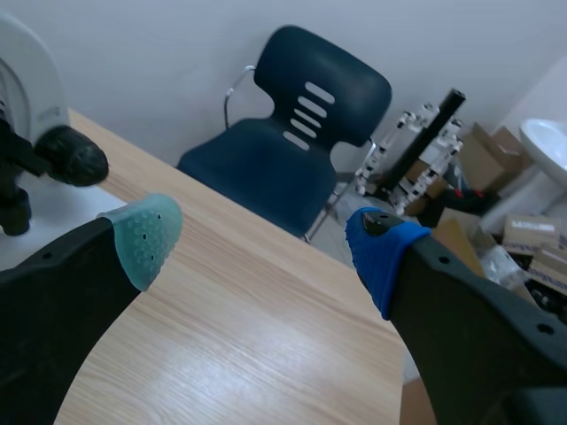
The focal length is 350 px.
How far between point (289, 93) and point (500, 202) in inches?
54.06

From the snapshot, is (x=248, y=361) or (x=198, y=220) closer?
(x=248, y=361)

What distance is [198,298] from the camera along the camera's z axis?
445mm

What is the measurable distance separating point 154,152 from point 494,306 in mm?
1502

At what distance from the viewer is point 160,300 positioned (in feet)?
1.390

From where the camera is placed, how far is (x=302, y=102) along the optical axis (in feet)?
3.960

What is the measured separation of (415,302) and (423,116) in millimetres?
1646

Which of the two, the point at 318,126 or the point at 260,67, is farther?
the point at 318,126

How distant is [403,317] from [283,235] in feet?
1.554

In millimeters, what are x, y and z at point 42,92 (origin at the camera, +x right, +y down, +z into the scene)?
(-224, -108, 310)

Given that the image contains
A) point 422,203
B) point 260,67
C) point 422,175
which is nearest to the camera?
point 260,67

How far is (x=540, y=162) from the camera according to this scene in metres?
1.447

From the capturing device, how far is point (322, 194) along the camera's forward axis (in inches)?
47.07

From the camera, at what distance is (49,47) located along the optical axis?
39.22 inches

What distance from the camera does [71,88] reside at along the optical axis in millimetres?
1104

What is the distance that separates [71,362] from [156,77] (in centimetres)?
125.8

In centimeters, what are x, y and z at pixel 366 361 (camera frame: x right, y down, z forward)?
(10.7, 20.9, 47.7)

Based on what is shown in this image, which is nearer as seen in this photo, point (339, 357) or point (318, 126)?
point (339, 357)

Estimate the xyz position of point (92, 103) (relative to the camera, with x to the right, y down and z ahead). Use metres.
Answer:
(-0.668, -0.367, 1.167)

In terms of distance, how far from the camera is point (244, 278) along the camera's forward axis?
491mm

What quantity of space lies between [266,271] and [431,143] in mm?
1461

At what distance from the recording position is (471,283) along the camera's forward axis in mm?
78

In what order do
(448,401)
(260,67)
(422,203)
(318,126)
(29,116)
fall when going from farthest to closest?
(422,203) → (318,126) → (260,67) → (29,116) → (448,401)
